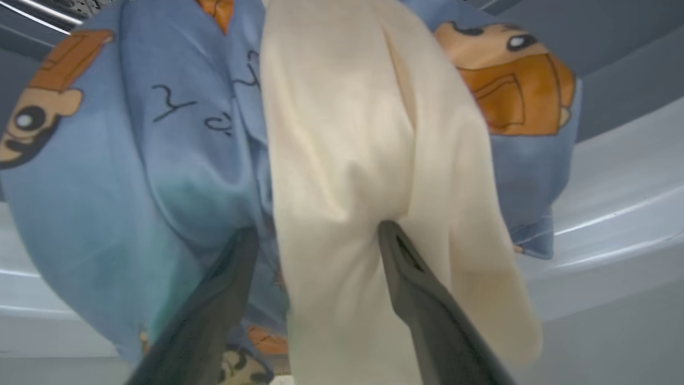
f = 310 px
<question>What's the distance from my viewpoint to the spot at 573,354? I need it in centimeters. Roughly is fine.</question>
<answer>roughly 37 centimeters</answer>
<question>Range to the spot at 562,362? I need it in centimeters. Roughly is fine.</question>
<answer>roughly 36 centimeters</answer>
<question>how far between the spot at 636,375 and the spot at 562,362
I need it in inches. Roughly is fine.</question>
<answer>roughly 4 inches</answer>
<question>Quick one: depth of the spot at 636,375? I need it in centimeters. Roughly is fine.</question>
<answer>roughly 37 centimeters</answer>
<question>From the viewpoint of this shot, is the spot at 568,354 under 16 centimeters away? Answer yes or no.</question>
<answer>no</answer>
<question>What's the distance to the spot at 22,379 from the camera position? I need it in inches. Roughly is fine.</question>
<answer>roughly 12 inches</answer>
